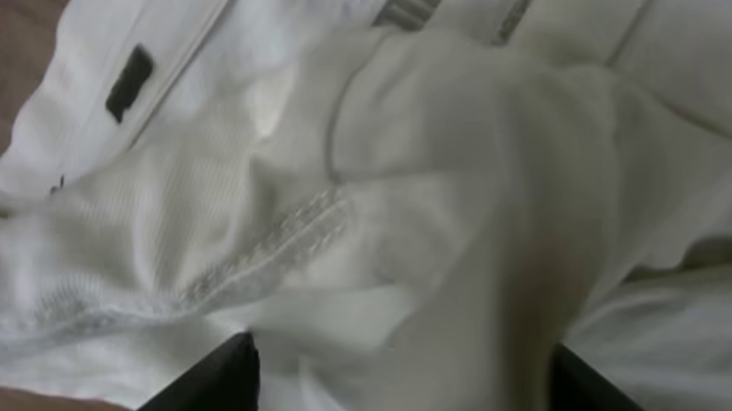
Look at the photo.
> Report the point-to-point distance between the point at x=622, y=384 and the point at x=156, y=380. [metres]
0.101m
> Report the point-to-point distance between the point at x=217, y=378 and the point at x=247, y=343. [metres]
0.016m
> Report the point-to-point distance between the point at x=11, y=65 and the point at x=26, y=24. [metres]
0.009m
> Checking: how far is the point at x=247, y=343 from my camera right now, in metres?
0.093m
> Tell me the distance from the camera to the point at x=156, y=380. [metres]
0.118m
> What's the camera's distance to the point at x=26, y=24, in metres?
0.087m
